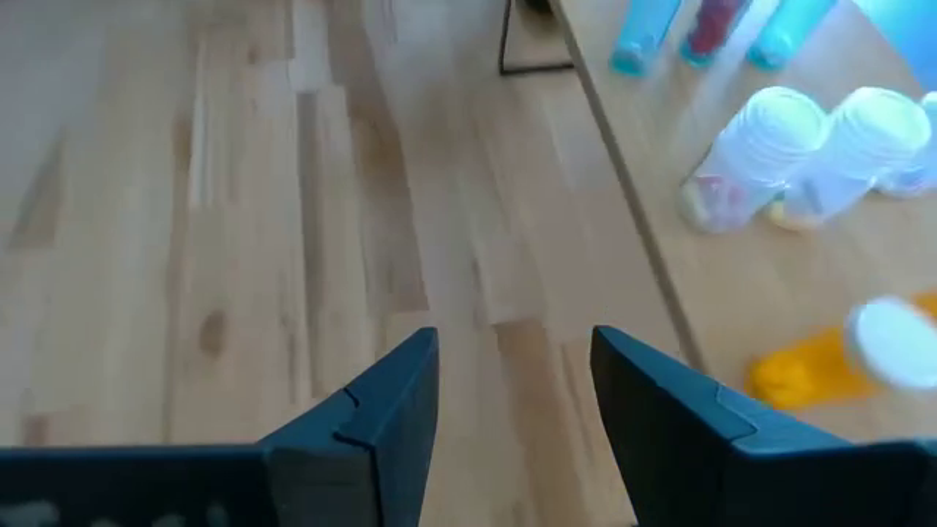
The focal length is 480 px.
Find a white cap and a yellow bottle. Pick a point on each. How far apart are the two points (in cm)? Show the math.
White cap: at (889, 330), depth ≈ 13.7 cm
Yellow bottle: at (873, 356), depth ≈ 13.4 cm
Gap in the image plane ≈ 1.0 cm
Depth gap = 13.7 - 13.4 = 0.3 cm
Total distance = √(gap in the image plane² + depth gap²) = √(1.0² + 0.3²) = 1.0 cm
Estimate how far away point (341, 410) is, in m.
0.07
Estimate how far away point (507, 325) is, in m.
0.35
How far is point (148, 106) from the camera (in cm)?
41.1
